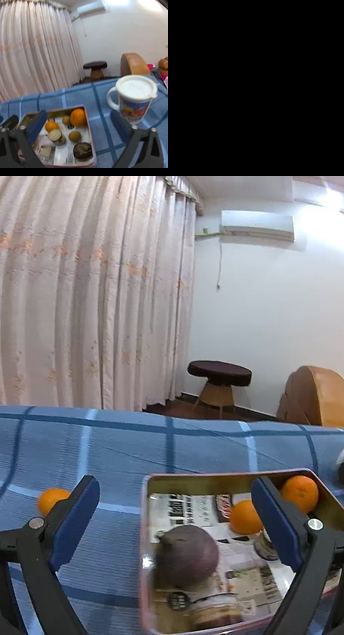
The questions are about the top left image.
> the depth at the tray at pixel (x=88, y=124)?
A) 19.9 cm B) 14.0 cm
B)
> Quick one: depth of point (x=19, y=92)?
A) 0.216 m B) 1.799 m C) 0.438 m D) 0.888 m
D)
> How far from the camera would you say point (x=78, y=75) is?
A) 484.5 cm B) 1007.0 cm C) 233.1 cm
C)
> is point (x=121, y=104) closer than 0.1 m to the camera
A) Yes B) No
B)
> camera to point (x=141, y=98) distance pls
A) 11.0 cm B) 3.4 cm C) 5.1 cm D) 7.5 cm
A)
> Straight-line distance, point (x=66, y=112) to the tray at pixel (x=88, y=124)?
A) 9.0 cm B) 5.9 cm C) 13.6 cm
A)
